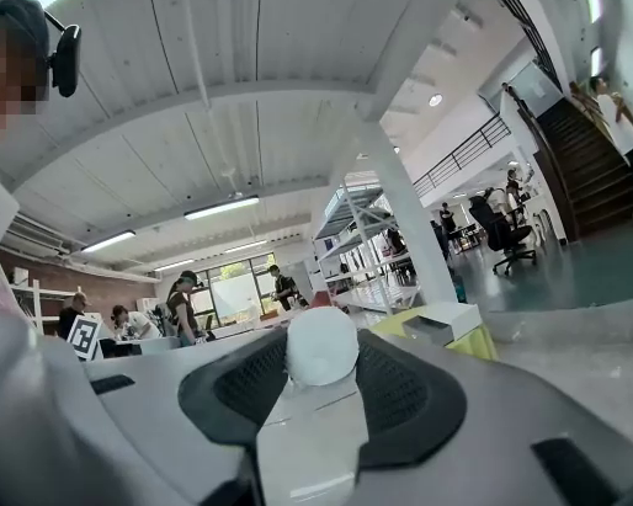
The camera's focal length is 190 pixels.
The distance between the lens and point (479, 127) is 4.34 metres.
From where the picture was taken, the box seen at (443, 323) is about 0.61 metres away.
Measured from the camera, the farther of point (320, 128) and point (407, 297) is point (320, 128).
The straight-line distance between point (309, 168) and the box seen at (443, 323) is 3.14 metres.
The range from the camera to point (230, 160) is 2.31 metres.
Point (309, 168) sits 3.11 metres from the camera.
The distance separating point (397, 291) and point (407, 297) is roughly 0.43 metres.
